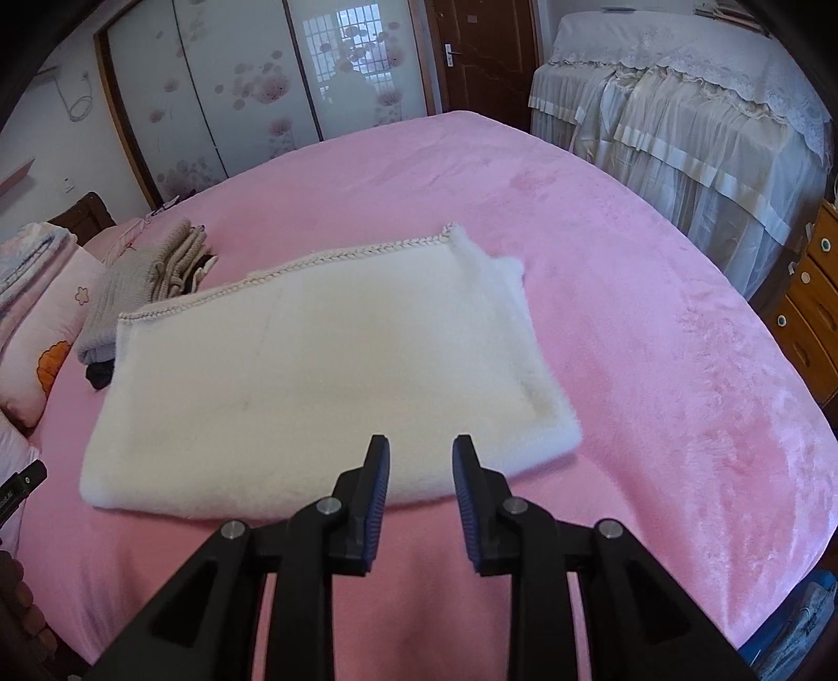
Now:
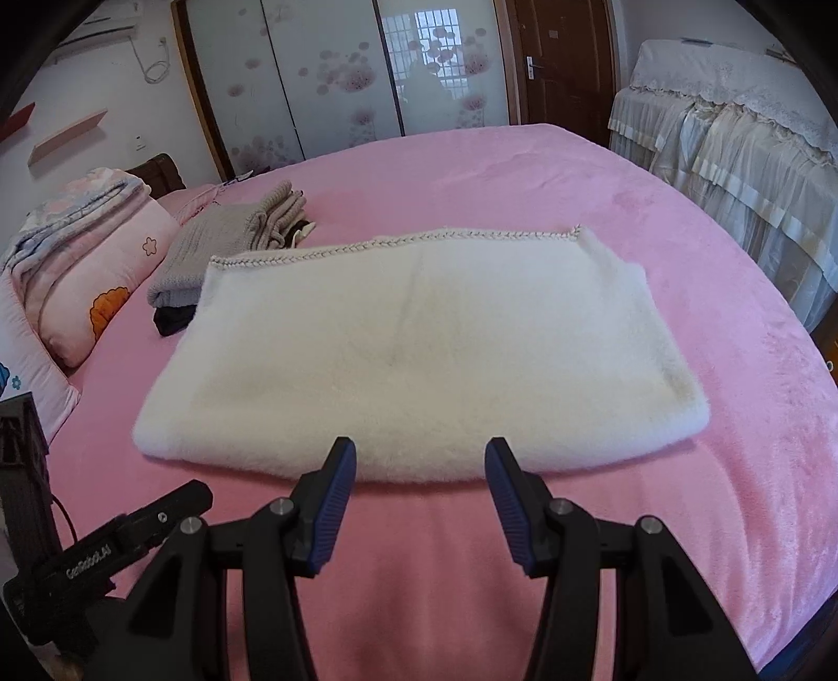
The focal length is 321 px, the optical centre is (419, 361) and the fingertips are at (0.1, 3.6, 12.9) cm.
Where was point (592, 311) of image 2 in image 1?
[449, 324]
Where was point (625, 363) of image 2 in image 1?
[480, 379]
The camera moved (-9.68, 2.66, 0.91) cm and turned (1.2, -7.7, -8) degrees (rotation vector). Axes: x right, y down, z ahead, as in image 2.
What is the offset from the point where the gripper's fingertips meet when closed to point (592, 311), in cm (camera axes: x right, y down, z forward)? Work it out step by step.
Same point in image 1: (449, 324)
Lens distortion: too large to triangulate
Depth ≈ 27.9 cm
Right of the camera ≈ 16.9 cm
Down from the camera ≈ -4.9 cm
From the fingertips = (right, down, depth) - fingertips = (16.9, -4.9, 27.9) - (0.1, 3.6, 12.9) = (16.8, -8.5, 15.0) cm
Between the fingers? no
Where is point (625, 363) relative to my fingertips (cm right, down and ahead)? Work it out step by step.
Same point in image 1: (480, 379)
Lens distortion: too large to triangulate
Depth ≈ 23.6 cm
Right of the camera ≈ 17.8 cm
Down from the camera ≈ 0.2 cm
From the fingertips = (right, down, depth) - fingertips = (17.8, 0.2, 23.6) - (0.1, 3.6, 12.9) = (17.7, -3.4, 10.7) cm
Between the fingers? no
